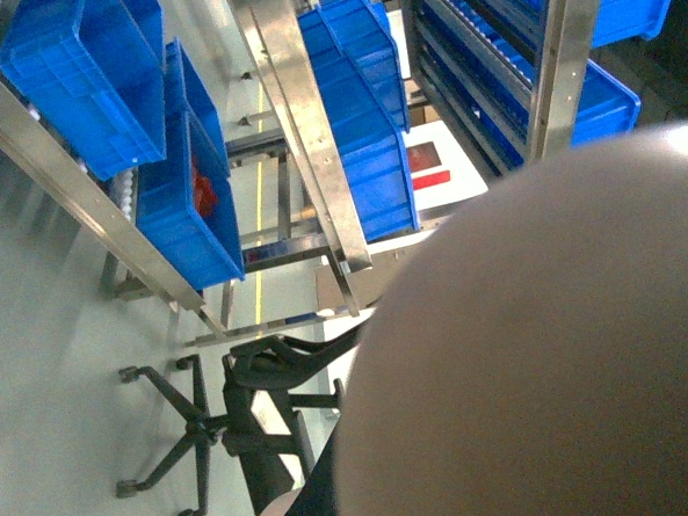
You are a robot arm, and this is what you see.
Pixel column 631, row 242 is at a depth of 6.7 cm.
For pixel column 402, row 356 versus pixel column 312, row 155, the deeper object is pixel column 312, row 155.
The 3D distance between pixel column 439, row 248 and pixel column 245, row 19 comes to 88.6 cm.
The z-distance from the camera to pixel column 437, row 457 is 7.2 cm.
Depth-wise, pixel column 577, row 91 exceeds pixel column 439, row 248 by 89.6 cm.
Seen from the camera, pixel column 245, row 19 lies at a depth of 84.1 cm.
